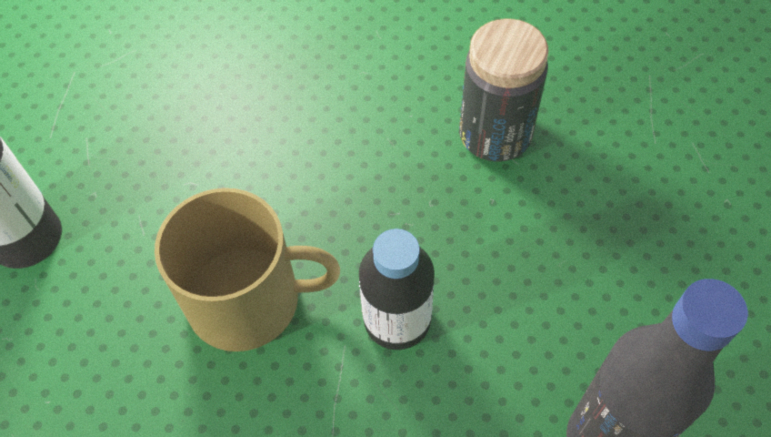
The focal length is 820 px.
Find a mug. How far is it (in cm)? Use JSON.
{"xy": [228, 261], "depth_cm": 65.8}
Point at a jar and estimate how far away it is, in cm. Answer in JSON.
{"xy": [503, 89], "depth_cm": 62.1}
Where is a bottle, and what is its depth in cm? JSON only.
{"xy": [662, 369], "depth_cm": 42.7}
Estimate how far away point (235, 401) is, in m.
0.605
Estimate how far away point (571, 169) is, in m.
0.700
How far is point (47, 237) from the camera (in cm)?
65.6
